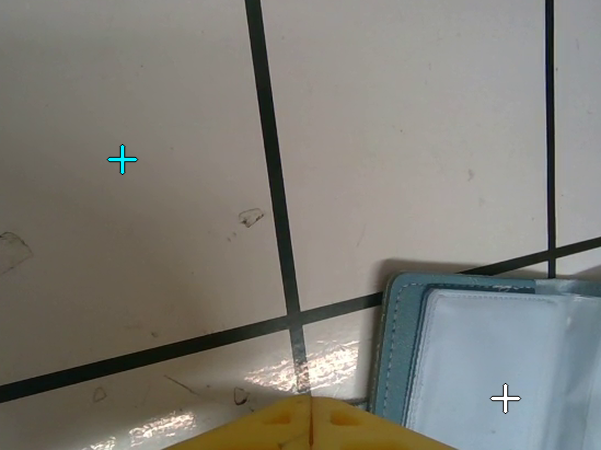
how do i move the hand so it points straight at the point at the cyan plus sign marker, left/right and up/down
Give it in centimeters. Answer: Left 4.3 centimeters; up 4.9 centimeters.
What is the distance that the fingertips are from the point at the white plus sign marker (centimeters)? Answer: 8.7 centimeters.
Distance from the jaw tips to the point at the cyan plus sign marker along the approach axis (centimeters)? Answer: 2.9 centimeters.
